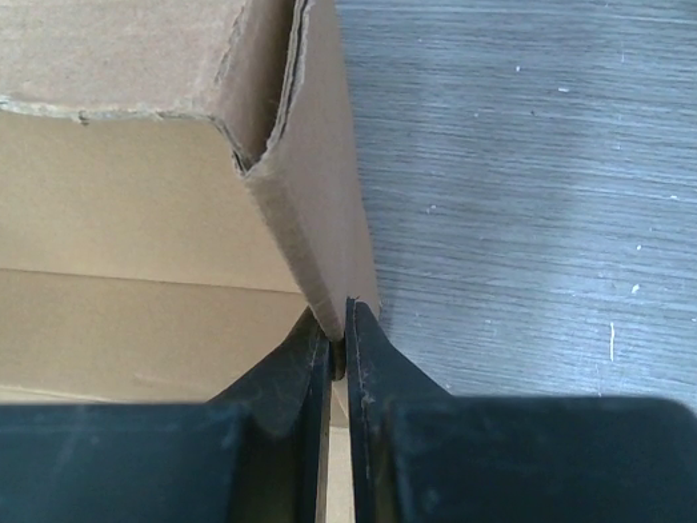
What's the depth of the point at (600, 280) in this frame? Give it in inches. roughly 8.9 in
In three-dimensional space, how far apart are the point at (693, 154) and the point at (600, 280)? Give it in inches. roughly 2.6 in
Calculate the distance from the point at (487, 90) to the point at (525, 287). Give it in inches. roughly 3.5 in
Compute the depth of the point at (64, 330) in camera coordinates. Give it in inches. roughly 10.2 in
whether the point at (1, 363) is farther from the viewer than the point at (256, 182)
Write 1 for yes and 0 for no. 1
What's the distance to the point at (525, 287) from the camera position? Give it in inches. roughly 9.2 in
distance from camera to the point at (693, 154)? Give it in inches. roughly 8.6 in
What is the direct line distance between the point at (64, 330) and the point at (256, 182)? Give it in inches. roughly 9.1 in
